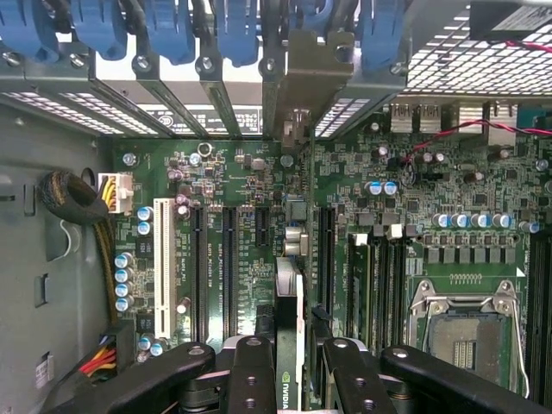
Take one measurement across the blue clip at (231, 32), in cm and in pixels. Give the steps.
Actual size ≈ 1.2 cm
Opposite edges: (216, 34), (257, 30)
Size in pixels = √((257 − 216)² + (34 − 30)²) = 41 px
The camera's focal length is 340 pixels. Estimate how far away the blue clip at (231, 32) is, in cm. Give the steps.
Distance = focal length × actual size / size in pixels = 340 × 1.2 / 41 = 10.0 cm
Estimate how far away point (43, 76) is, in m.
0.11
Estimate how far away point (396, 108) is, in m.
0.20
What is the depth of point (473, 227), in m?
0.23
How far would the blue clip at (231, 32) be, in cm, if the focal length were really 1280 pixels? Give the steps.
Distance = focal length × actual size / size in pixels = 1280 × 1.2 / 41 = 37.5 cm
